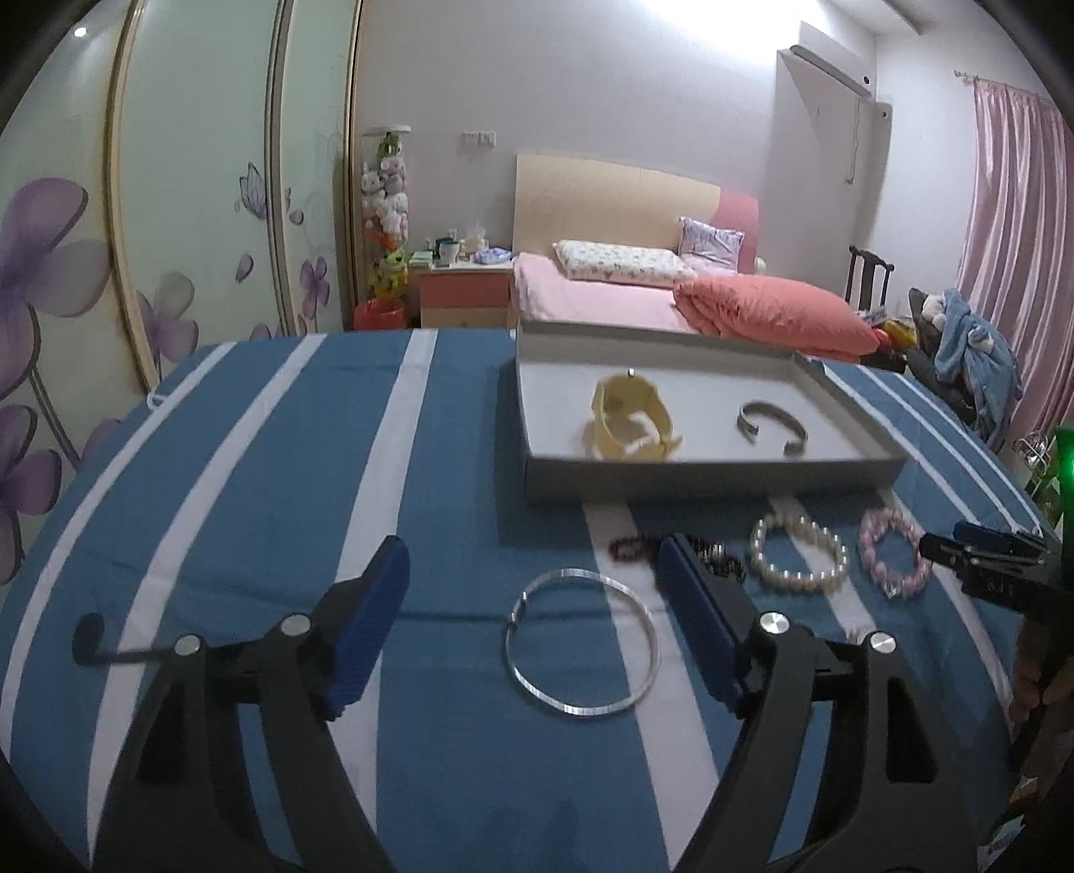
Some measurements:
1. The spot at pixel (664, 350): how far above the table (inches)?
about 0.7 in
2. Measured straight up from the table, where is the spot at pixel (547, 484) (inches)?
about 0.7 in
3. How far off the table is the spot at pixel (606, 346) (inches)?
about 0.7 in
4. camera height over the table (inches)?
about 6.6 in
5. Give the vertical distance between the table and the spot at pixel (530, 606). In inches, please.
about 0.0 in
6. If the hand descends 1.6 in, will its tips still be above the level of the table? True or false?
true
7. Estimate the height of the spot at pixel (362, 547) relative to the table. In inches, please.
about 0.0 in
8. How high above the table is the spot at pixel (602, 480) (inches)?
about 0.8 in
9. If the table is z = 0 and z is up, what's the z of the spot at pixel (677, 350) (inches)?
about 0.7 in
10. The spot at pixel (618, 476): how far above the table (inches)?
about 1.0 in
